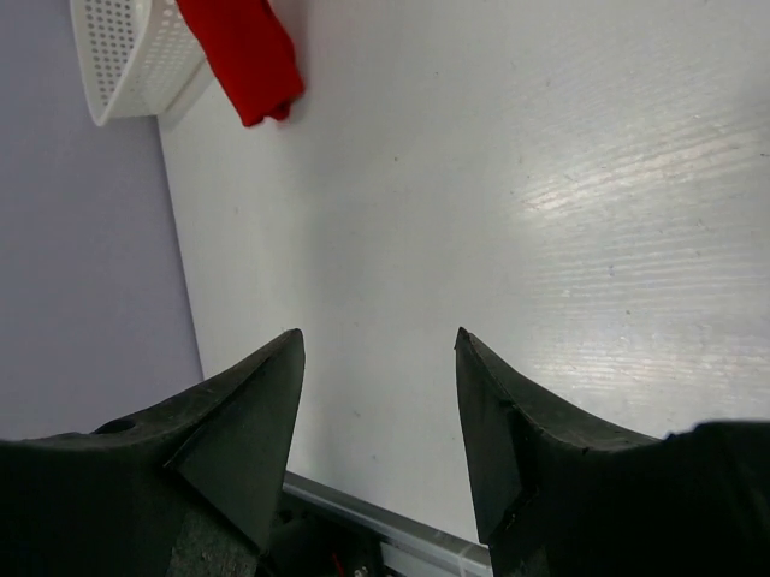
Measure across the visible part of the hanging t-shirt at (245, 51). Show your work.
True span ~ 7.1 cm
Edges: (212, 70), (284, 30)
Apparent span = sqrt((284 - 212)**2 + (70 - 30)**2) = 82 px
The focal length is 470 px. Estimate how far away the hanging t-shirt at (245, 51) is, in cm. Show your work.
Depth = focal length * true span / apparent span = 470 * 7.1 / 82 = 40.7 cm
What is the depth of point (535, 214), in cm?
26.5
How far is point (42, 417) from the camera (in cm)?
59.3
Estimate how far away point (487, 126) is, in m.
0.280
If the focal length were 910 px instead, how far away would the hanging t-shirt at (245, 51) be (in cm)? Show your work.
Depth = focal length * true span / apparent span = 910 * 7.1 / 82 = 78.8 cm
